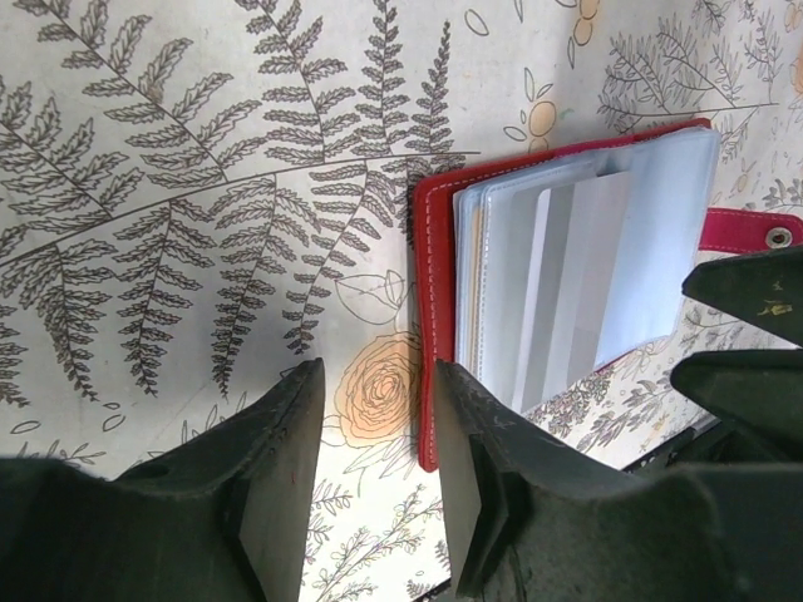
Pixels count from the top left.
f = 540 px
The gripper's remaining advance to be level with the red cover located at (735, 231) is 105 mm.
With respect to the gripper tips, the lateral displacement of the red cover located at (735, 231) is 163 mm to the right.
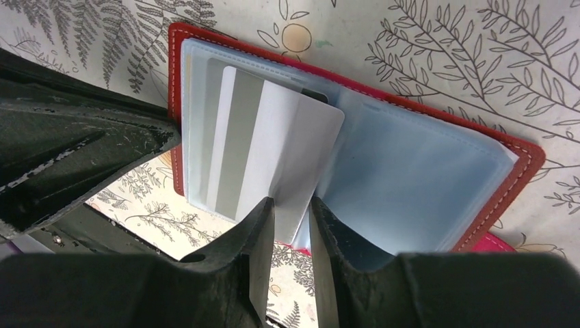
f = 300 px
With respect to the gripper tips, the lateral displacement of the red cover located at (528, 150) is 84 mm to the right.
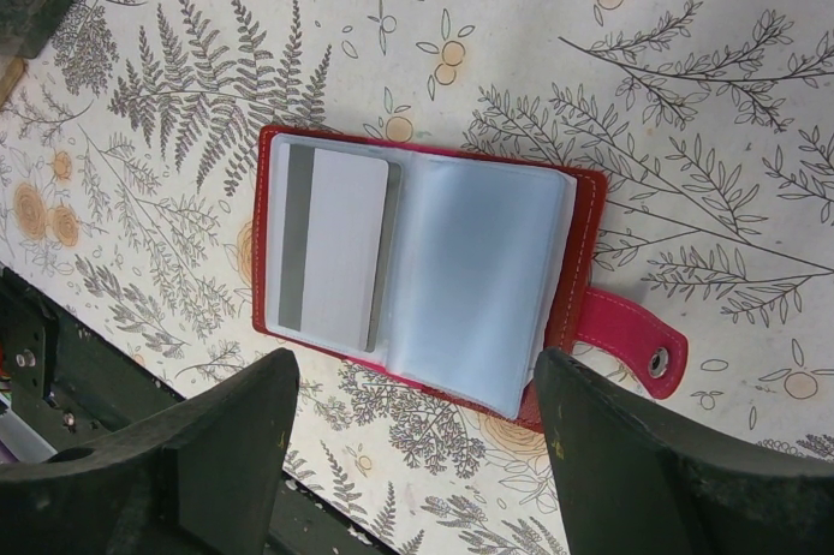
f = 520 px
With respect to the gripper tips, the lateral displacement of the red leather located at (617, 327) is 72 mm to the right.
